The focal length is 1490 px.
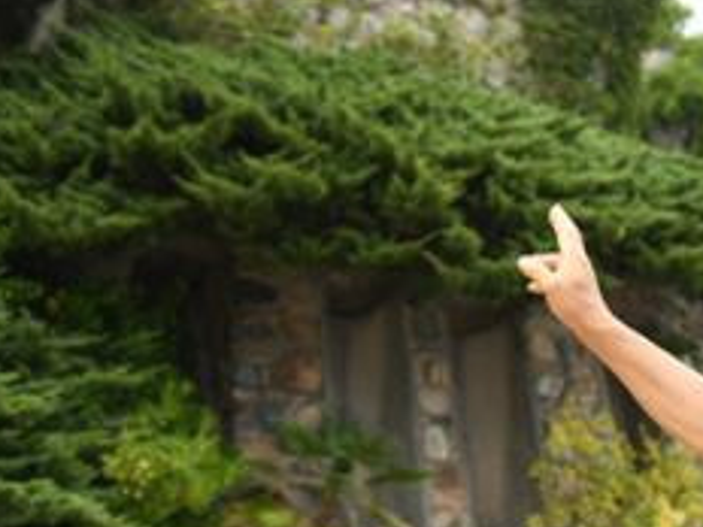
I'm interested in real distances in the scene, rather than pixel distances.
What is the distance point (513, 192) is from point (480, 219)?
0.83 ft

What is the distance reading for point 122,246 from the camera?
8.46 metres

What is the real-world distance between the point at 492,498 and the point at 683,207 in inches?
87.8

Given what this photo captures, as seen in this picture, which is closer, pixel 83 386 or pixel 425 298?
pixel 83 386

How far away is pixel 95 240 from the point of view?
315 inches

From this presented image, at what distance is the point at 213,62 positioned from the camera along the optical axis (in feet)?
29.2

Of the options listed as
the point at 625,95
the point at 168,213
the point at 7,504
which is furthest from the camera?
the point at 625,95

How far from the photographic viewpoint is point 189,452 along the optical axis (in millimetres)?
7525

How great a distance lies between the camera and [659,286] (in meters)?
9.00

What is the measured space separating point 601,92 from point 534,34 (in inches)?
27.1

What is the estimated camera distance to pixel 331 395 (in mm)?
8982

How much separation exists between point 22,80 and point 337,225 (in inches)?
84.2

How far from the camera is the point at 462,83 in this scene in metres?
9.89

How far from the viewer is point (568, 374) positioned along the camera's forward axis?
9.47m

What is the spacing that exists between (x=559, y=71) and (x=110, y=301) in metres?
4.41

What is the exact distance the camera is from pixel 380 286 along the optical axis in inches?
362

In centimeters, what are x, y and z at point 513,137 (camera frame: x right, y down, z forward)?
(95, -74, 869)

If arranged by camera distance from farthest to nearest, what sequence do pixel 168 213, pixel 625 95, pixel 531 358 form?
1. pixel 625 95
2. pixel 531 358
3. pixel 168 213

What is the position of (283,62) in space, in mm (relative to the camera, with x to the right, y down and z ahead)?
(-423, -1265, 9413)

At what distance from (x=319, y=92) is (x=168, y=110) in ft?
3.06

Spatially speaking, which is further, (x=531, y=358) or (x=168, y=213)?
(x=531, y=358)

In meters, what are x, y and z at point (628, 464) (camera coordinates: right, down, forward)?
(1.64, 1.20, 8.82)
